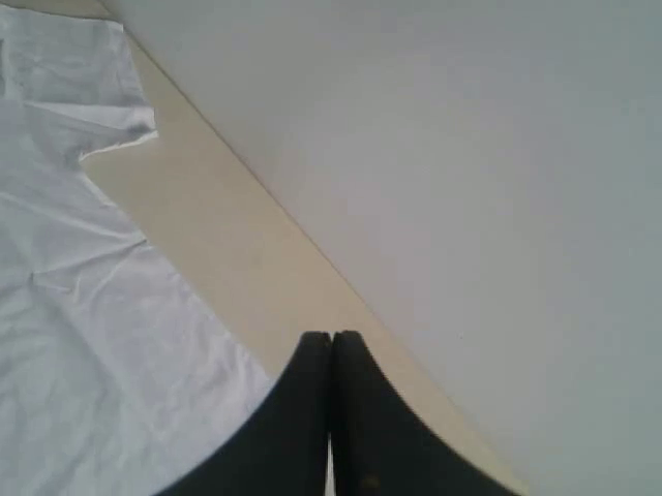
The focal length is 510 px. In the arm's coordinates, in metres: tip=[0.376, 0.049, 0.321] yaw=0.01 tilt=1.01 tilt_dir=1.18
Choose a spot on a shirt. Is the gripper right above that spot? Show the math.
Shirt: at (72, 310)
Spot straight below the gripper: (62, 477)
Offset right in the picture ≈ -0.022 m
Offset up in the picture ≈ 0.128 m
Picture right, in the arm's axes = (cos(yaw), sin(yaw)) = (cos(0.01), sin(0.01)) = (1.000, 0.010)
Picture up, in the arm's axes = (-sin(yaw), cos(yaw)) = (-0.010, 1.000)
Move = offset right * picture right + offset up * picture up = -0.022 * (1.000, 0.010) + 0.128 * (-0.010, 1.000) = (-0.023, 0.128) m
Goal = tip + move = (0.376, 0.049) + (-0.023, 0.128) = (0.353, 0.177) m
Distance to move = sqrt((-0.023)^2 + 0.128^2) = 0.130 m
Lined up (within 0.02 m)? 0.130 >= 0.02, so no
